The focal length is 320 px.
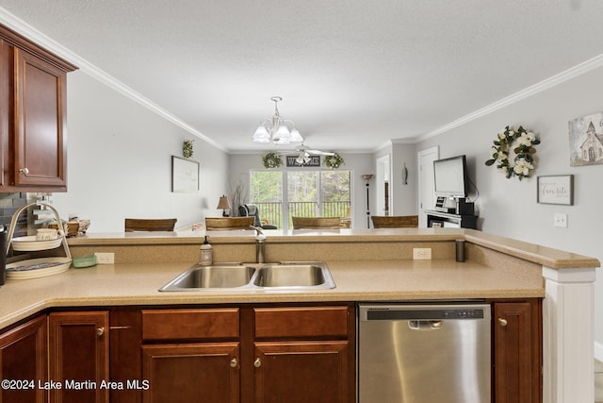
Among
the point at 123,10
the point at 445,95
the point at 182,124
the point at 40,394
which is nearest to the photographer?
the point at 40,394

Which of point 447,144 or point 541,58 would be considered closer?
point 541,58

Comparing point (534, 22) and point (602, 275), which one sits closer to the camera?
point (534, 22)

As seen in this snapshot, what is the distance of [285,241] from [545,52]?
2.43 m

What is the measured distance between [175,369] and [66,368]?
0.44 metres

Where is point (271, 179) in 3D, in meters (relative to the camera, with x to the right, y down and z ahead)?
(-0.75, -0.55, 8.16)

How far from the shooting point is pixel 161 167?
404 cm

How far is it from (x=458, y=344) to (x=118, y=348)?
1458 mm

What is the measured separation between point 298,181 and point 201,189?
10.0 feet

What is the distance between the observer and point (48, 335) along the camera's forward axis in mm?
1324

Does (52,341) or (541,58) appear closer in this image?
(52,341)

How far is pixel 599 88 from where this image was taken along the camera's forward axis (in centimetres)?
257

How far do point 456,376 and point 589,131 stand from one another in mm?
2485

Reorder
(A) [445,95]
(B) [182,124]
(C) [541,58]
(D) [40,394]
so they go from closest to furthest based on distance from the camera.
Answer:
(D) [40,394], (C) [541,58], (A) [445,95], (B) [182,124]

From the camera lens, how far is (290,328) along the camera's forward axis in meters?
1.39

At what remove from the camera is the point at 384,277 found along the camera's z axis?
1.65 metres

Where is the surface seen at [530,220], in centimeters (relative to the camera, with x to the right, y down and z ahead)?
(242, 20, 338)

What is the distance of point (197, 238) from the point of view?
6.72 ft

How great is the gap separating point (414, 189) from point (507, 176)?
9.25 ft

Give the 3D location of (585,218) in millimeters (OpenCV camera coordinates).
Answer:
(2399, 143, 2713)

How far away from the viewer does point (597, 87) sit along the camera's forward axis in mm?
2592

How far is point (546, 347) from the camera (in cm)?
138

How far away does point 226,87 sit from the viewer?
3.17 metres
